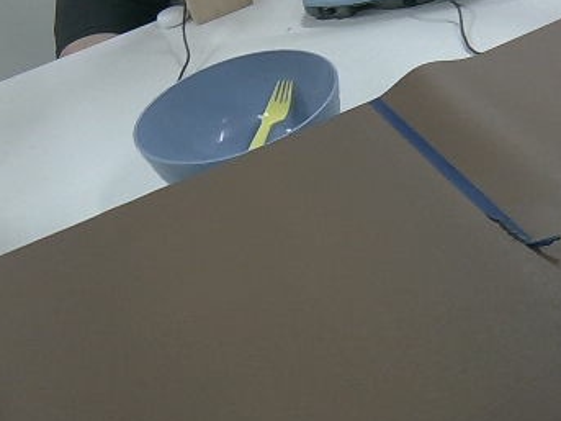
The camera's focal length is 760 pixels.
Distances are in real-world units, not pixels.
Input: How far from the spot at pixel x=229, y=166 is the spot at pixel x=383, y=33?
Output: 433 mm
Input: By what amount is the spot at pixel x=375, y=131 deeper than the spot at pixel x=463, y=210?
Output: 103 mm
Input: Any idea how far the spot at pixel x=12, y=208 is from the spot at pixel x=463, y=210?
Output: 568 mm
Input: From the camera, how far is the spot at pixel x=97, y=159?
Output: 911 mm
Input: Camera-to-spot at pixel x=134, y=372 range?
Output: 452 mm
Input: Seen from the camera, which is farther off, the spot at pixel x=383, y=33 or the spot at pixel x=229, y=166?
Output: the spot at pixel x=383, y=33
